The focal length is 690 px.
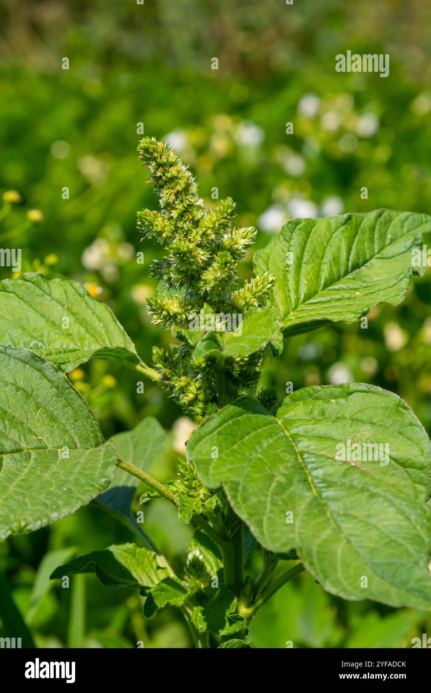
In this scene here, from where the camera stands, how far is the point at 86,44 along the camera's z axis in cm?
566

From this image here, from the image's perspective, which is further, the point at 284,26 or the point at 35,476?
the point at 284,26

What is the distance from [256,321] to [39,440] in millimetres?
256

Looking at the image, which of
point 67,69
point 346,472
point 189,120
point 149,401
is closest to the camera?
point 346,472

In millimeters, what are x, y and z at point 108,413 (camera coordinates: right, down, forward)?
(-333, 207, 2158)

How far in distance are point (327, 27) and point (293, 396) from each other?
21.7 feet

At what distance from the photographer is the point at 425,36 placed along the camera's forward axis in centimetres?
716

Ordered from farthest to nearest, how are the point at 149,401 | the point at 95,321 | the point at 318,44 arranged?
the point at 318,44 > the point at 149,401 > the point at 95,321

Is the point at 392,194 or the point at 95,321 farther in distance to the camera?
the point at 392,194

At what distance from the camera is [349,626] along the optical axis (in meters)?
1.68

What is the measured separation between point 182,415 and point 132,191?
108 centimetres

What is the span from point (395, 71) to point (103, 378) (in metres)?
4.19

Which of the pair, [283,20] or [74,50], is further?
[283,20]

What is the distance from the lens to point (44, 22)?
7441 millimetres

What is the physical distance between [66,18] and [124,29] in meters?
0.84

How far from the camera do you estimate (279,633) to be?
1486mm

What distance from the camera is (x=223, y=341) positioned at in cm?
70

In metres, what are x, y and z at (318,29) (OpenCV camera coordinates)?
(1.00, -3.07, 6.73)

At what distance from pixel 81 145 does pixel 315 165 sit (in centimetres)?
118

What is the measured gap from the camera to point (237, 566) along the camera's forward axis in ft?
2.59

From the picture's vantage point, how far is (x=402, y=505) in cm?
61

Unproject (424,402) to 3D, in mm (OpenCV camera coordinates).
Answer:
(684, 181, 2262)

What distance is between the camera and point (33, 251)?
8.38ft
